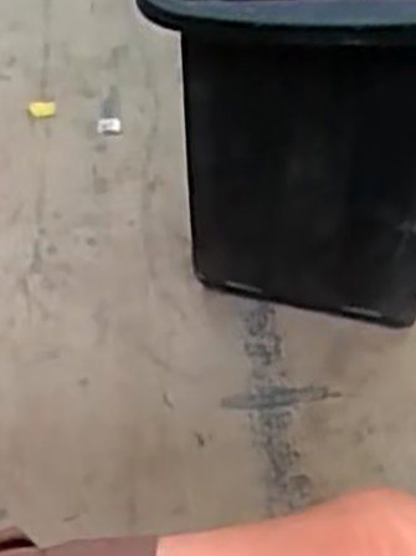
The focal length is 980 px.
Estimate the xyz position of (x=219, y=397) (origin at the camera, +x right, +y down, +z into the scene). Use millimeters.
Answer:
(9, 95, 773)

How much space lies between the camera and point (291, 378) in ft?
2.563

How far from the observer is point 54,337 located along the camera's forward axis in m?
0.813

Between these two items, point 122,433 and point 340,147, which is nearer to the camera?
point 340,147

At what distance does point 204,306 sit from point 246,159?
0.182 metres

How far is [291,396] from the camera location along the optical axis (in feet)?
2.537

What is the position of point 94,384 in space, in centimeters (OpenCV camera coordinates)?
(-9.0, 8.6, 78.8)

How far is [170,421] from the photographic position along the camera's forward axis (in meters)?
0.767

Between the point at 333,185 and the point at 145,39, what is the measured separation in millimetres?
422

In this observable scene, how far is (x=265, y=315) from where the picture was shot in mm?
821

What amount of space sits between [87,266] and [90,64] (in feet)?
0.871

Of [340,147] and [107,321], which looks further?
[107,321]

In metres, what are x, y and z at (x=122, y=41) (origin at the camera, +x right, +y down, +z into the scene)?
(-0.087, -0.241, 1.028)

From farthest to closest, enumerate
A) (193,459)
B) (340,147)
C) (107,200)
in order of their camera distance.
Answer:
(107,200) → (193,459) → (340,147)

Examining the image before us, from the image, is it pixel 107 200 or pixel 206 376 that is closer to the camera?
pixel 206 376

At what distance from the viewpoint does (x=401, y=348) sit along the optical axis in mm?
795

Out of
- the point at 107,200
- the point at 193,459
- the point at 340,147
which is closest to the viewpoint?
the point at 340,147

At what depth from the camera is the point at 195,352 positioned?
0.800 metres

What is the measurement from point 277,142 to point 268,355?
0.199m

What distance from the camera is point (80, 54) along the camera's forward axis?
1026 mm

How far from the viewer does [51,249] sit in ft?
2.863

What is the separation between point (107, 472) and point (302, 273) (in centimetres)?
21.5

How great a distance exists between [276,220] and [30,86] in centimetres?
39.2
